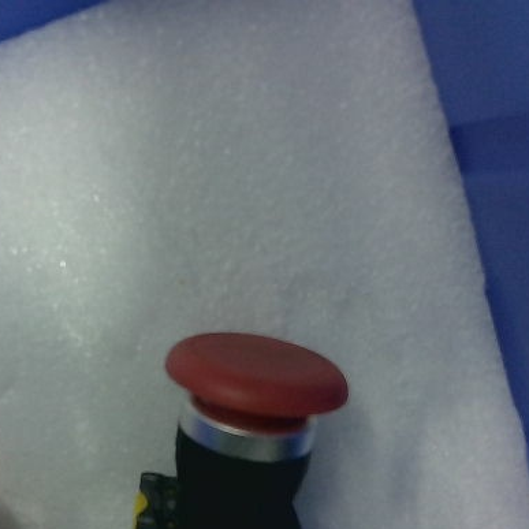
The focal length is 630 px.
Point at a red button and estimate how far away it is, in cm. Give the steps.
Position in the image: (235, 372)
Edge pixels: (167, 361), (345, 390)
Size in pixels = sqrt((345 - 167)^2 + (390 - 361)^2) = 180 px
True size: about 3.7 cm
Distance = focal length * true size / size in pixels = 630 * 3.7 / 180 = 12.9 cm
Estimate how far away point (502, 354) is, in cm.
15.8
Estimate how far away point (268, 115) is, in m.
0.143
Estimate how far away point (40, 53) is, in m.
0.139
